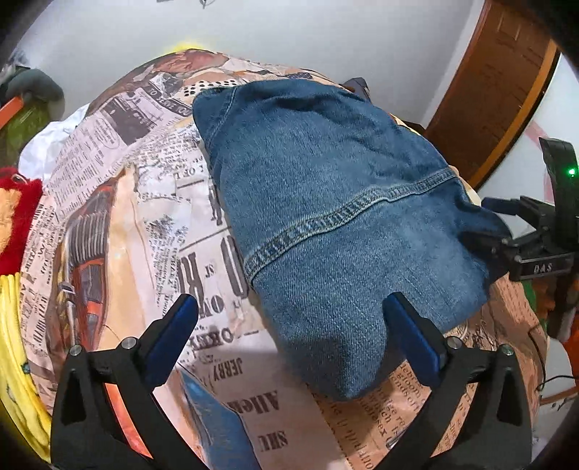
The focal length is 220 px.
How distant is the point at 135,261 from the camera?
0.647ft

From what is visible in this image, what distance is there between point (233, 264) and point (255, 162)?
9.4 centimetres

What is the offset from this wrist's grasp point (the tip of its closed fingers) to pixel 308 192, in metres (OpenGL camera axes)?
(0.012, 0.061, -0.012)

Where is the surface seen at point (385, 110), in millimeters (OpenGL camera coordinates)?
(855, 1102, -1630)

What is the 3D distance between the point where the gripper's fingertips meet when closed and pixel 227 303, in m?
0.080

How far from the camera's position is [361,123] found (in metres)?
0.179

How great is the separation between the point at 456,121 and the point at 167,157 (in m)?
2.204

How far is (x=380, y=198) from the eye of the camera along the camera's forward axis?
0.145 m

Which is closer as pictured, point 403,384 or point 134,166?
point 403,384

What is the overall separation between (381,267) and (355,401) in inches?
4.22

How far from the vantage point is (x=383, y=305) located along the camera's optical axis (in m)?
0.106

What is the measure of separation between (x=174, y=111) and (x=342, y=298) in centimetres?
43.1

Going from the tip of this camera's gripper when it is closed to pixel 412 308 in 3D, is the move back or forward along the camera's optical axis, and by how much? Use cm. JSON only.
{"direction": "back", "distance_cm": 4.4}

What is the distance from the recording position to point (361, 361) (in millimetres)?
94

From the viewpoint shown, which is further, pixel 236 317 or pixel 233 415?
pixel 236 317

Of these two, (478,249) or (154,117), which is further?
(154,117)

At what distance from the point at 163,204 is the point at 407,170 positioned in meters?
0.253

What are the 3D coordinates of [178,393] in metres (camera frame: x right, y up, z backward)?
(-0.089, -0.129, -0.127)

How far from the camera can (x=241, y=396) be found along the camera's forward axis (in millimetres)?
133

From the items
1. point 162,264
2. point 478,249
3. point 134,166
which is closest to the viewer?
point 478,249

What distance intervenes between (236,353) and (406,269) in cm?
14.3

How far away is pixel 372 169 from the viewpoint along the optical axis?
0.551ft

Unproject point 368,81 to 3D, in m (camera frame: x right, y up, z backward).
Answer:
(0.610, 1.172, -1.338)

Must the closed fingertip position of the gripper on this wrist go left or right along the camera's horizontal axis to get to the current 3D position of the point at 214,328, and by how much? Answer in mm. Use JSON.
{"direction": "left", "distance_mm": 65}

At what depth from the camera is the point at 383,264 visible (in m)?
0.121

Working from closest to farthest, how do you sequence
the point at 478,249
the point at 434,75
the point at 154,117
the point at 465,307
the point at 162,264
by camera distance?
the point at 465,307 → the point at 478,249 → the point at 162,264 → the point at 154,117 → the point at 434,75

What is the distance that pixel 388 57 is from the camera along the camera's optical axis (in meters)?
1.152
